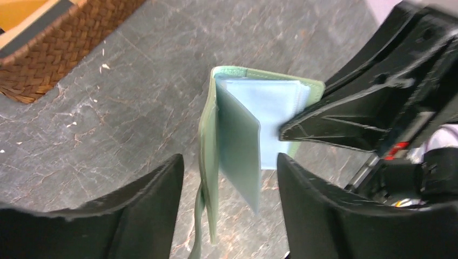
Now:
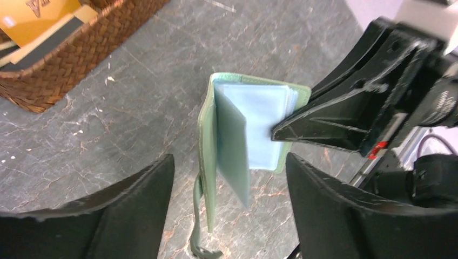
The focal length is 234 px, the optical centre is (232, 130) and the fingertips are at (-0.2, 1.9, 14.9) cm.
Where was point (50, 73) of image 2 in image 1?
[36, 60]
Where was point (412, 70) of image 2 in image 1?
[444, 63]
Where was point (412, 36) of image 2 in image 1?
[450, 23]
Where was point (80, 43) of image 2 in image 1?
[69, 27]
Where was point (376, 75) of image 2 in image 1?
[401, 69]
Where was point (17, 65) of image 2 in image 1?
[2, 51]
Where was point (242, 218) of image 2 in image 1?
[245, 213]
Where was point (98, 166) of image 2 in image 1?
[94, 160]
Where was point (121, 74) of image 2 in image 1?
[116, 61]
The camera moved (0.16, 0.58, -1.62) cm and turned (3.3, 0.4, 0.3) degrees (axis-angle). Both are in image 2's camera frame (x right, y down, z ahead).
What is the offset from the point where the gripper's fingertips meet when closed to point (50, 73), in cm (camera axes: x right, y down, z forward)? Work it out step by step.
Match in image 1: (36, 60)
Lens distortion: small
Corrected for the turn = (36, 60) rotated by (-3.3, -0.4, -0.3) degrees = (36, 75)
Disparity in x = 36 - 50 = -14 px
Pixels from centre = 36 - 232 = -196 px
Depth = (focal length * move right - pixels from centre * move ahead) / disparity = (234 * 0.16 - (-196) * (-1.62)) / (-14) = (37.44 - 317.52) / (-14) = -280.08 / (-14) = 20.0 cm
Right of the camera ≈ -15.8 cm
Down from the camera ≈ -5.0 cm
Offset = (right, down, depth) - fingertips = (-15.8, -5.0, 20.0) - (-0.2, 1.9, 14.9) = (-15.6, -6.9, 5.1) cm
Between the fingers? no
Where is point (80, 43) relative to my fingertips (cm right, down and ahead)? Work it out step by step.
Match in image 1: (69, 27)
Lens distortion: small
Corrected for the turn = (69, 27) rotated by (-3.3, -0.4, -0.3) degrees = (70, 43)
Disparity in x = 70 - 80 = -10 px
Pixels from centre = 70 - 232 = -162 px
Depth = (focal length * move right - pixels from centre * move ahead) / disparity = (234 * 0.16 - (-162) * (-1.62)) / (-10) = (37.44 - 262.44) / (-10) = -225 / (-10) = 22.5 cm
Right of the camera ≈ -14.8 cm
Down from the camera ≈ -8.5 cm
Offset = (right, down, depth) - fingertips = (-14.8, -8.5, 22.5) - (-0.2, 1.9, 14.9) = (-14.6, -10.4, 7.6) cm
Between the fingers? no
